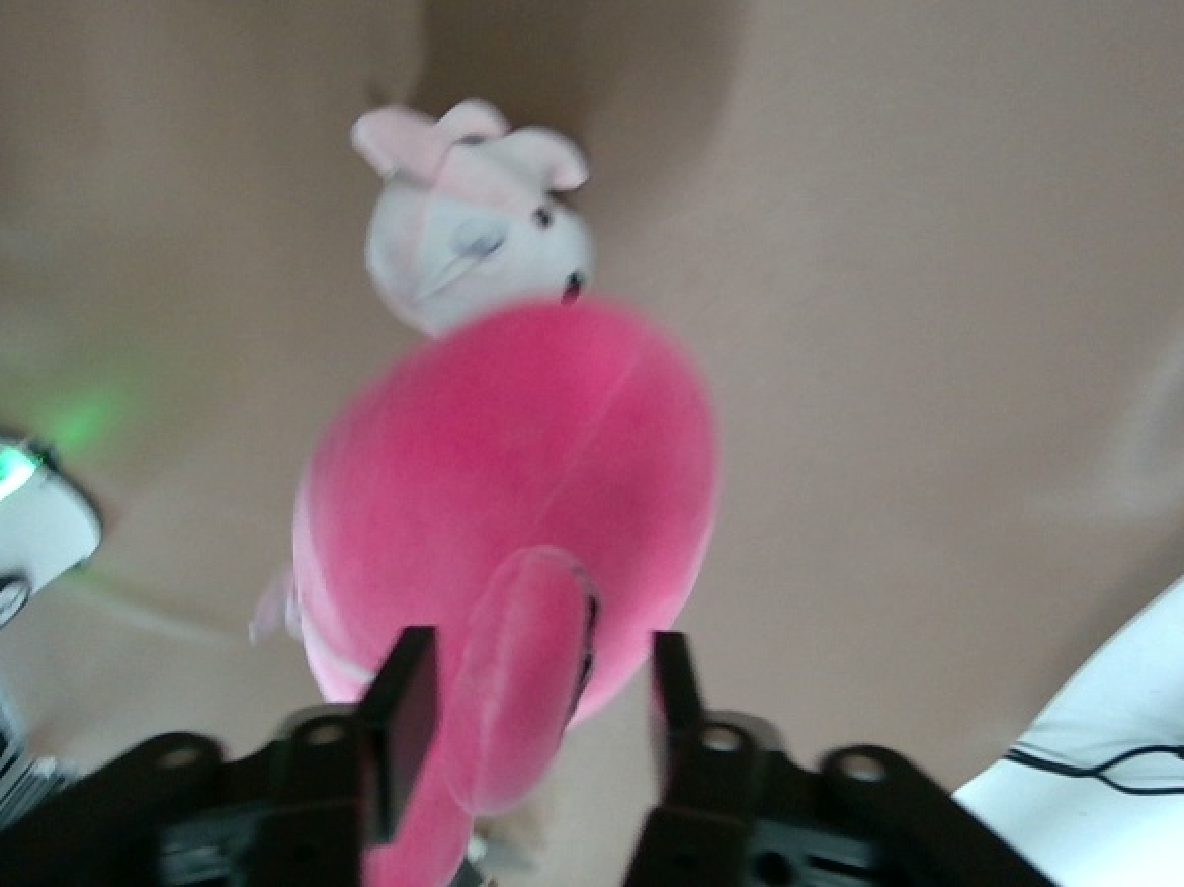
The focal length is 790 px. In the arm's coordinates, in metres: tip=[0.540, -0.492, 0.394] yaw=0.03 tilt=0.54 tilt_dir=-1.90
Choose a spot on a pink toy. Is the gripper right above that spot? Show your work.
Pink toy: pixel (511, 493)
Where the gripper would land: (564, 629)
Error right in the image ~ -0.021 m
Error up in the image ~ 0.014 m
Image right, in the arm's axes = (cos(yaw), sin(yaw)) = (cos(0.03), sin(0.03)) = (1.000, 0.030)
Image up, in the arm's axes = (-sin(yaw), cos(yaw)) = (-0.030, 1.000)
Move = error right * image right + error up * image up = -0.021 * (1.000, 0.030) + 0.014 * (-0.030, 1.000) = (-0.021, 0.013) m
Goal = tip + move = (0.540, -0.492) + (-0.021, 0.013) = (0.519, -0.479) m
Length of the move = sqrt((-0.021)**2 + 0.013**2) = 0.025 m
Lined up (within 0.02 m)? 0.025 >= 0.02, so no
